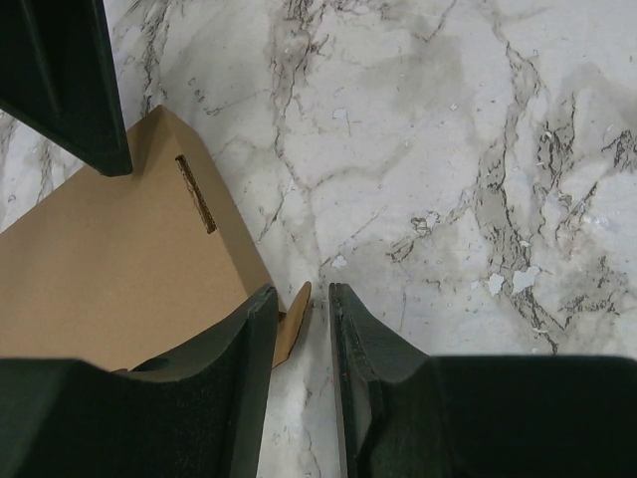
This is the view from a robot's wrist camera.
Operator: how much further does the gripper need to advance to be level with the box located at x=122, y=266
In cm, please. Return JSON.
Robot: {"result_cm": 2.9}
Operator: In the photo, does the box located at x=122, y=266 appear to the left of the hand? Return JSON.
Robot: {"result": true}
